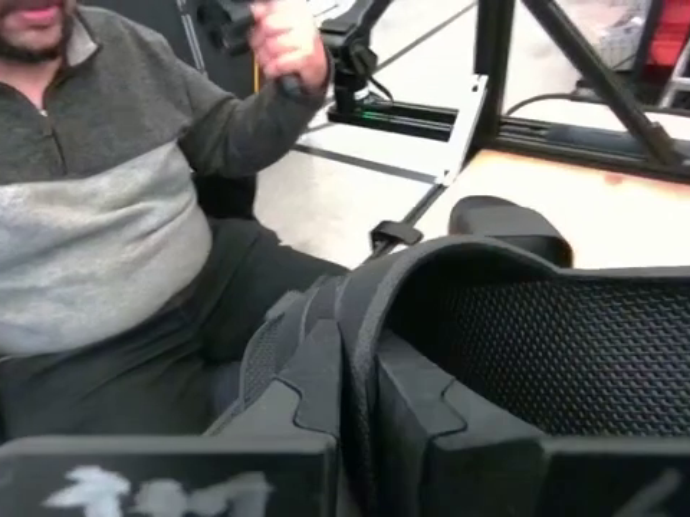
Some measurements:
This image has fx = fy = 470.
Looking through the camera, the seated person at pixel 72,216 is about 58.8cm away.
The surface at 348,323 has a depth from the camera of 9.6cm.
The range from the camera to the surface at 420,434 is 6.3cm.
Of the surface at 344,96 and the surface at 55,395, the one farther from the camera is the surface at 344,96.
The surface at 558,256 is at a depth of 45.0cm.
